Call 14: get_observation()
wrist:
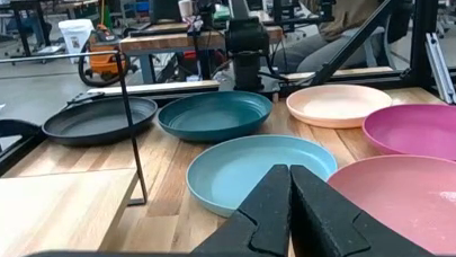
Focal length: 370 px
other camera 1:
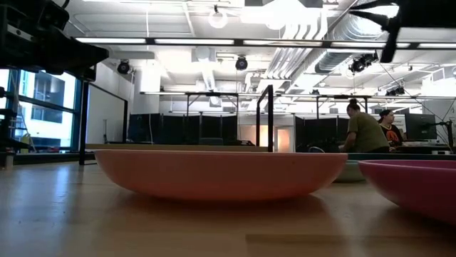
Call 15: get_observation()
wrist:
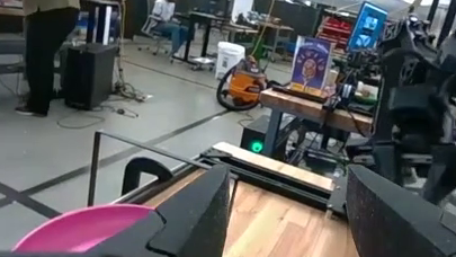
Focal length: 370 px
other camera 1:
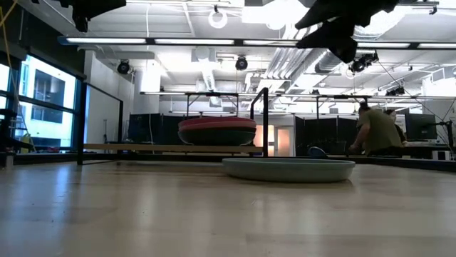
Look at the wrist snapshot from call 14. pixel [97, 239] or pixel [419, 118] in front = Pixel [97, 239]
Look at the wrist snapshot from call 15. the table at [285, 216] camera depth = 29 inches
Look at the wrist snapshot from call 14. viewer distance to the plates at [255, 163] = 20 inches
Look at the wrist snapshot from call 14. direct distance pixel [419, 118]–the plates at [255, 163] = 11 inches
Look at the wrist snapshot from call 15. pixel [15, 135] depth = 113 inches
